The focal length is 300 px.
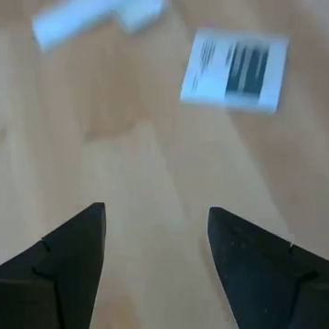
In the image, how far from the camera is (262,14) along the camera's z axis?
7.93 inches

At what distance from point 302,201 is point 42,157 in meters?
0.155

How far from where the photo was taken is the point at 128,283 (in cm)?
16.0

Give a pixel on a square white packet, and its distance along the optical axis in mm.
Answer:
[236, 71], 190 mm

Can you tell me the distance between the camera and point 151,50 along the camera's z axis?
20.2 centimetres

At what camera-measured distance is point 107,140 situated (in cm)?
18.5

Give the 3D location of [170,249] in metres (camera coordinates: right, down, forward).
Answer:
(0.003, 0.046, 0.163)

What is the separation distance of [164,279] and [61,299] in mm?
103

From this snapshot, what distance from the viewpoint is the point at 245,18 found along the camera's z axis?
0.663ft

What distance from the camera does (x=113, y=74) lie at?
0.653 ft

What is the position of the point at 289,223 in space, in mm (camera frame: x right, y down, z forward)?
(64, 31, 162)

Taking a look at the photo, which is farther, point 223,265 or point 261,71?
point 261,71

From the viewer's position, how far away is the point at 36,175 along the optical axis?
7.20 inches

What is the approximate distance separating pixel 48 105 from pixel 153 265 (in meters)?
0.126

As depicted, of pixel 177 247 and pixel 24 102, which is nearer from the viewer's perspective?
pixel 177 247

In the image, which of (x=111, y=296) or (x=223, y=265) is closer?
(x=223, y=265)

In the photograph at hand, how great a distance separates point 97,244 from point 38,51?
6.85 inches

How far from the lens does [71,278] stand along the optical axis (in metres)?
0.070
